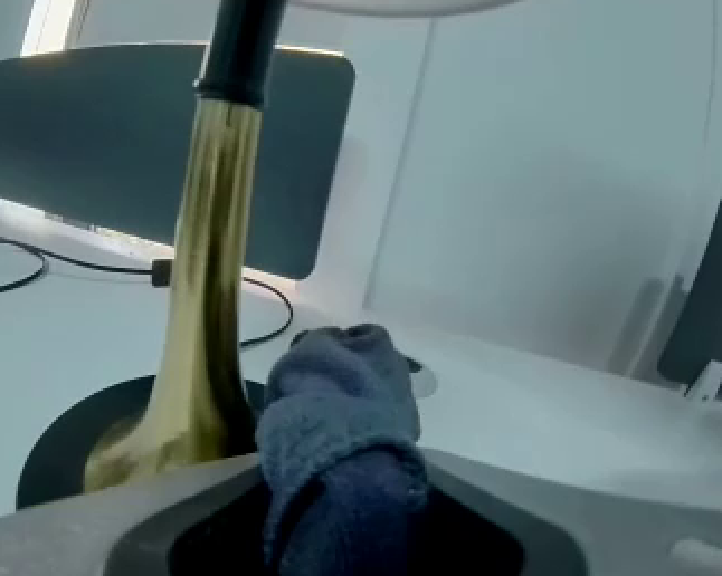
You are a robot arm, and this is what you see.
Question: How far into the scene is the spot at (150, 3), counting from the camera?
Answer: 510mm

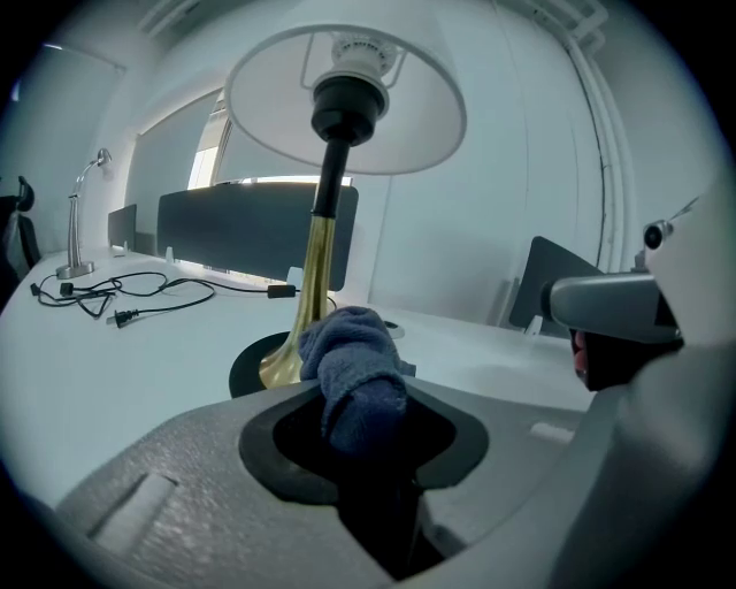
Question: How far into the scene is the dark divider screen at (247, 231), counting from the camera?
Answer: 381mm

